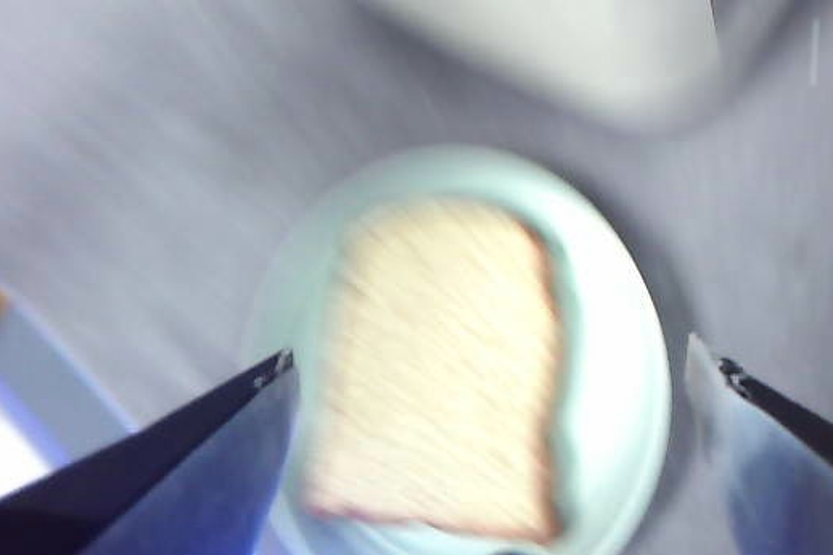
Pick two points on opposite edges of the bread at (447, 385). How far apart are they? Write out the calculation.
Physical size ≈ 14.5 cm
Edges: (429, 523), (472, 201)
Size in the image = √((472 − 429)² + (523 − 201)²) = 325 px
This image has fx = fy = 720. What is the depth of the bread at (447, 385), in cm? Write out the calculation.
Distance from the camera = focal length × physical size ÷ size in the image = 720 × 14.5 ÷ 325 = 32.1 cm
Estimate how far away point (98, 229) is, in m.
0.462
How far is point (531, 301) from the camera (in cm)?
32.6
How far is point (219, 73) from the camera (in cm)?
45.3
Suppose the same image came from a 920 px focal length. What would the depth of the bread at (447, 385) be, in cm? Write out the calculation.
Distance from the camera = focal length × physical size ÷ size in the image = 920 × 14.5 ÷ 325 = 41.0 cm
